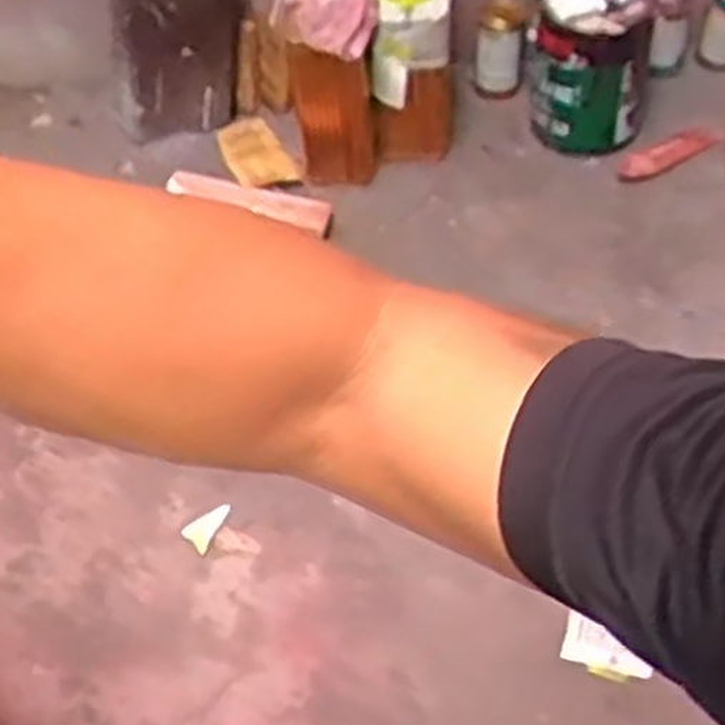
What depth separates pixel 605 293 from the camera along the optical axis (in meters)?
1.471

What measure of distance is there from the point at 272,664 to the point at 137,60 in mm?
870

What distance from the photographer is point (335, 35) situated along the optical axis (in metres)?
1.366

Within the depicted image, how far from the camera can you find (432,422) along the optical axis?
0.340 meters

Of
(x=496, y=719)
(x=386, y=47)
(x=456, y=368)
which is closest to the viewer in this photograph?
(x=456, y=368)

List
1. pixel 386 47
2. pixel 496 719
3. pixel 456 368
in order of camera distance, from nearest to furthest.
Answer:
1. pixel 456 368
2. pixel 496 719
3. pixel 386 47

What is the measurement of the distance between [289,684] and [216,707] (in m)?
0.074

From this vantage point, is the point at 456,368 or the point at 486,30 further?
the point at 486,30

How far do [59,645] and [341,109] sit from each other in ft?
2.578

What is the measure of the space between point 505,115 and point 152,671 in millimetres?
970

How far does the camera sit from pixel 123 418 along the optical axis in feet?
1.073

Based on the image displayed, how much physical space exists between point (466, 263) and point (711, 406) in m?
1.209

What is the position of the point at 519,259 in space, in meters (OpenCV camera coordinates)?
(0.214, -0.140, 1.485)

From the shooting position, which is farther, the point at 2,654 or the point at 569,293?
the point at 569,293

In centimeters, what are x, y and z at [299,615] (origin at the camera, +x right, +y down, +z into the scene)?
(-6.4, 25.6, 108.2)

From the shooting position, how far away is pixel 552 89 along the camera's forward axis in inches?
60.31

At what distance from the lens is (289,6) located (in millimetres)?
1445

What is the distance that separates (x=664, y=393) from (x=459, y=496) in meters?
0.069

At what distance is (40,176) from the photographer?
12.13 inches

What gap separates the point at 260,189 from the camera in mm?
1487

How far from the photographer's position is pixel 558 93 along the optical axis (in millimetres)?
1523

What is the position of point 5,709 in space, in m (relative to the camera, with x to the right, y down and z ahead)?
(-0.346, 0.336, 1.026)
